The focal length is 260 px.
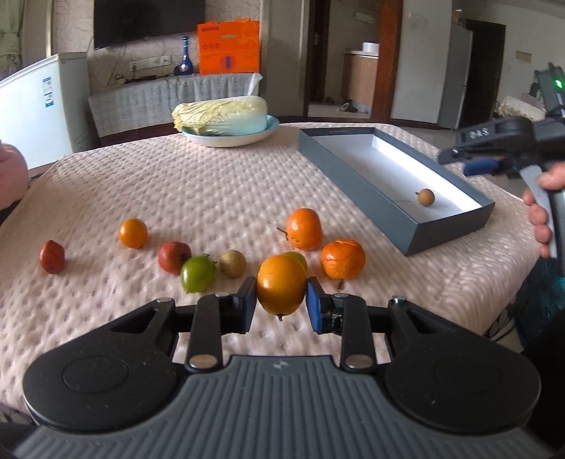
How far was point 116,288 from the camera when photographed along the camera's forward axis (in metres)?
0.20

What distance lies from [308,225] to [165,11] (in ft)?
7.03

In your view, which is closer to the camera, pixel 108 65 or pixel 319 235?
pixel 319 235

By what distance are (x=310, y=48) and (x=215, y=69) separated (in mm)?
919

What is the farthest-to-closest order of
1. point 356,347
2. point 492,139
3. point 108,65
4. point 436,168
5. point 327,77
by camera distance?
point 327,77 → point 108,65 → point 436,168 → point 492,139 → point 356,347

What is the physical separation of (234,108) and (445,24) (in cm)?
317.1

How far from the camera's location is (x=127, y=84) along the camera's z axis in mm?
1481

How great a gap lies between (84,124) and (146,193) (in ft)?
5.77

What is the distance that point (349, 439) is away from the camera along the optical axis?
1.40 inches

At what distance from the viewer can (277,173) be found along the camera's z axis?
1.282 feet

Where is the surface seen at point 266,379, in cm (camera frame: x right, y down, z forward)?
(-0.3, 3.7, 5.3)

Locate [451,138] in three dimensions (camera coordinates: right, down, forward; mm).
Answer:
(2057, -1007, 2601)

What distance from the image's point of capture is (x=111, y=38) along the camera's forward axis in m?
1.33

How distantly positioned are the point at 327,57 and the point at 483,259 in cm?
364.7

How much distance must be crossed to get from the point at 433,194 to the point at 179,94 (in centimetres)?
169.3

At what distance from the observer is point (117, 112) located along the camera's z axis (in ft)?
4.73

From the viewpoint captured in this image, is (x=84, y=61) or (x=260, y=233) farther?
(x=84, y=61)

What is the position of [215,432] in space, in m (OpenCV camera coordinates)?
(-0.012, 0.040, 0.037)

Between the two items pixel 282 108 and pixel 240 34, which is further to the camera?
pixel 282 108

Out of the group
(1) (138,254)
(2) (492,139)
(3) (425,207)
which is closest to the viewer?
(2) (492,139)

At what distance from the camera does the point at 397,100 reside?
7.984ft

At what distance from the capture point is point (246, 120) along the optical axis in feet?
1.57

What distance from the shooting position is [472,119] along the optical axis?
118.63 inches
